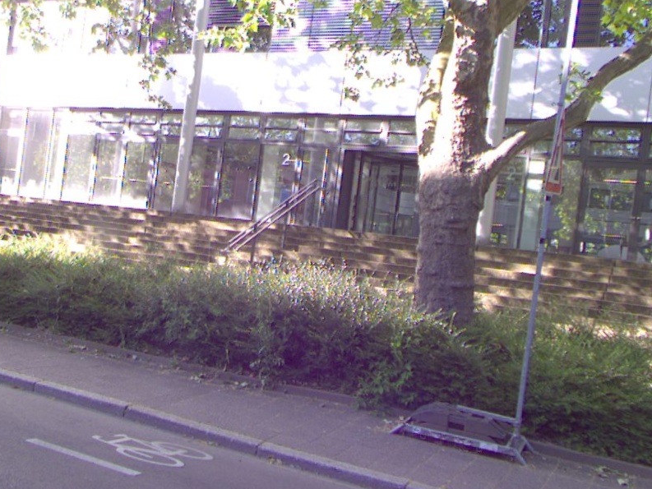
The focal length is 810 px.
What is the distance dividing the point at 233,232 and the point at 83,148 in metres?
11.4

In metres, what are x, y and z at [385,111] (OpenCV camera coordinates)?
(1.50, -3.45, 22.32)

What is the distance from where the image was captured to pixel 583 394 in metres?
7.97

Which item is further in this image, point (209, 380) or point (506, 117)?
point (506, 117)

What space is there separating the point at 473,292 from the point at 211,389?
2963 mm

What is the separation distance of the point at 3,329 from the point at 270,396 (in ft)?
13.9

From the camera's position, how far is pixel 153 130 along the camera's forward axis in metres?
31.2

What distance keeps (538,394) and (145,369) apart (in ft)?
13.6

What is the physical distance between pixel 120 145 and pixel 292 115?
9902mm

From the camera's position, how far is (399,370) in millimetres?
8399

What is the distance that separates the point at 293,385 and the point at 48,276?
180 inches

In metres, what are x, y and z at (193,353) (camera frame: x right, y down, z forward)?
(-1.56, 1.23, 9.39)

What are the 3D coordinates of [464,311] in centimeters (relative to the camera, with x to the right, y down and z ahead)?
(143, 68, 895)

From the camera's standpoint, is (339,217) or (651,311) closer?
(651,311)

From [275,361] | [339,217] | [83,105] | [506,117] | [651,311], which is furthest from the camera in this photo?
[83,105]

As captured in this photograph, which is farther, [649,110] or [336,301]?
[649,110]

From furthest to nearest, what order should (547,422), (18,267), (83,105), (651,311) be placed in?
1. (83,105)
2. (651,311)
3. (18,267)
4. (547,422)

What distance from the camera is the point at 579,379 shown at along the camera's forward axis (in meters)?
8.11

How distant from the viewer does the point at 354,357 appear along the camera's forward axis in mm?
8768

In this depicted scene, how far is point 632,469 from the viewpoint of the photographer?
7526mm

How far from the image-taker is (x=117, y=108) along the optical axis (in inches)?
1014

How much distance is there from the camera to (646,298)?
14.7 meters

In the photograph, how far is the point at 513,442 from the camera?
7.60 meters
